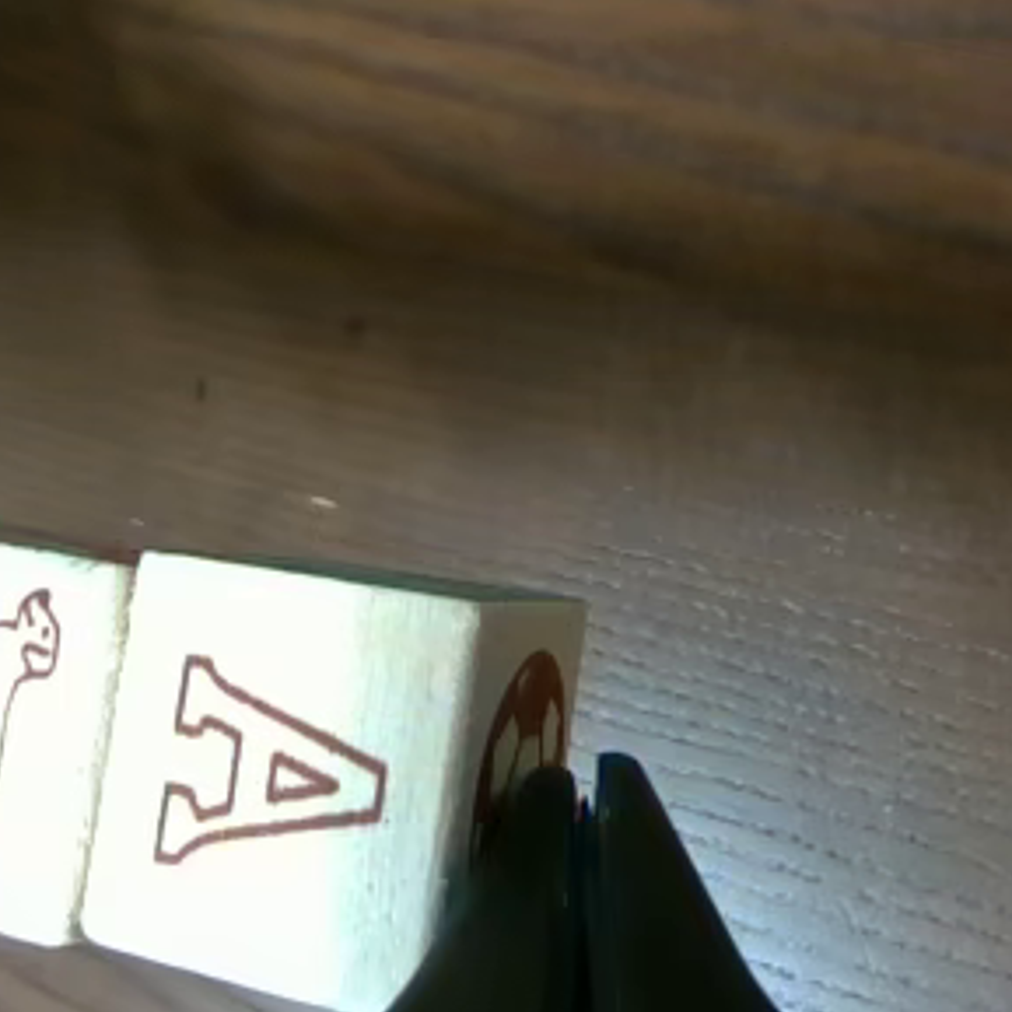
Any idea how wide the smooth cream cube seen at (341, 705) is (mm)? 29mm.
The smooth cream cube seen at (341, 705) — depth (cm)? 7.9cm.
